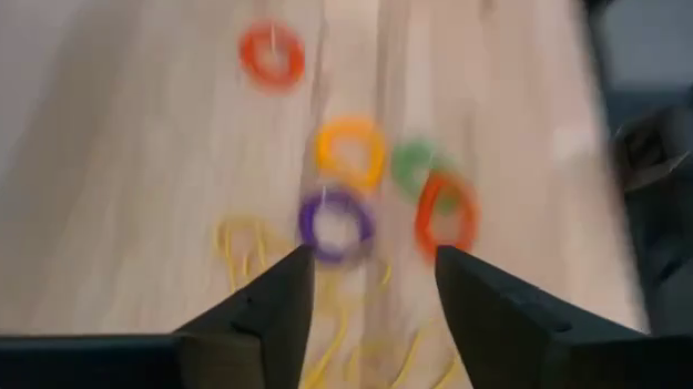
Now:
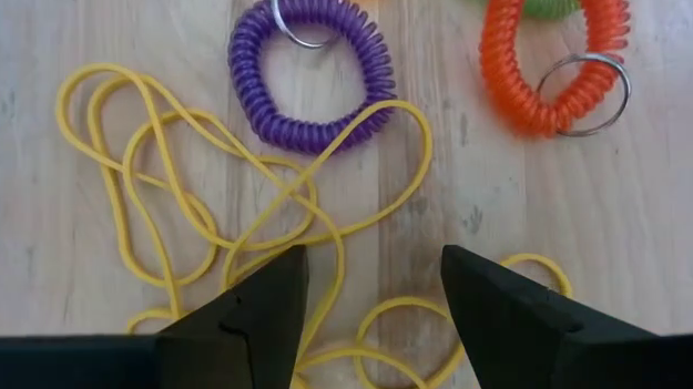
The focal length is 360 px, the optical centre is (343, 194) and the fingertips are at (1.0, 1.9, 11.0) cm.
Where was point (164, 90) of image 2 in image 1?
[267, 229]
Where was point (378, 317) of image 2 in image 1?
[363, 353]
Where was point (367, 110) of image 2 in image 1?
[361, 245]
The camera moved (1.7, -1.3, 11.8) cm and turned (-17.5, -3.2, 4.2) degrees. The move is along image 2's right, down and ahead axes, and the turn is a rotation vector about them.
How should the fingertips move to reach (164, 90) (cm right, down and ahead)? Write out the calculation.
In image 1: (267, 229)
Lens distortion: small
With the camera's turn undone = (267, 229) rotated by (17.5, 3.2, -4.2) degrees = (286, 123)
Shift in x = 286 - 164 = 122 px
Pixels from centre = 286 - 343 = -57 px
Depth = (focal length × move right - pixels from centre × move ahead) / shift = (360 × 1.7 - (-57) × 11.8) / 122 = (612 - (-672.6)) / 122 = 1284.6 / 122 = 10.5 cm
Right of the camera = (x - centre x) × depth / focal length = (164 - 343) × 10.5 / 360 = -5.2 cm
Down from the camera = (y - centre y) × depth / focal length = (90 - 194) × 10.5 / 360 = -3.0 cm
From the fingertips = (right, down, depth) - fingertips = (-5.2, -3.0, 10.5) - (1.0, 1.9, 11.0) = (-6.2, -4.9, -0.5) cm
Between the fingers? no
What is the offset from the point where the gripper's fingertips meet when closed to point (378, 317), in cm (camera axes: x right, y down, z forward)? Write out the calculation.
In image 1: (363, 353)
Lens distortion: small
With the camera's turn undone = (363, 353) rotated by (17.5, 3.2, -4.2) degrees = (388, 232)
Shift in y = 232 - 317 = -85 px
Pixels from centre = 232 - 194 = 38 px
Depth = (focal length × move down - pixels from centre × move ahead) / shift = (360 × (-1.3) - 38 × 11.8) / (-85) = (-468 - 448.4) / (-85) = -916.4 / (-85) = 10.8 cm
Right of the camera = (x - centre x) × depth / focal length = (378 - 343) × 10.8 / 360 = 1.1 cm
Down from the camera = (y - centre y) × depth / focal length = (317 - 194) × 10.8 / 360 = 3.7 cm
From the fingertips = (right, down, depth) - fingertips = (1.1, 3.7, 10.8) - (1.0, 1.9, 11.0) = (0.1, 1.8, -0.2) cm
Between the fingers? maybe
